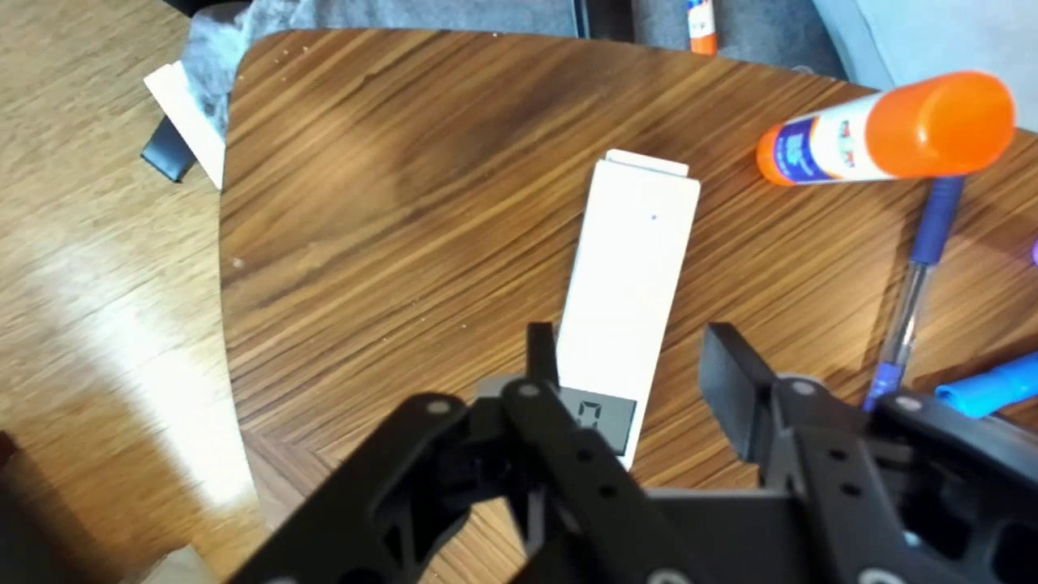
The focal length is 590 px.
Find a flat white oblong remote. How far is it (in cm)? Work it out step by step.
Location: (627, 287)
Endpoints: (566, 296), (668, 319)
Span in pixels = √((668 - 566)² + (319 - 296)²) = 105 px
Physical span ≈ 4.5 cm
Distance from the camera = focal length × physical span / span in pixels = 590 × 4.5 / 105 = 25.3 cm
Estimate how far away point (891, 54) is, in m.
0.60
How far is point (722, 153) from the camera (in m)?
0.26
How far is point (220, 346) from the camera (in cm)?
120.5
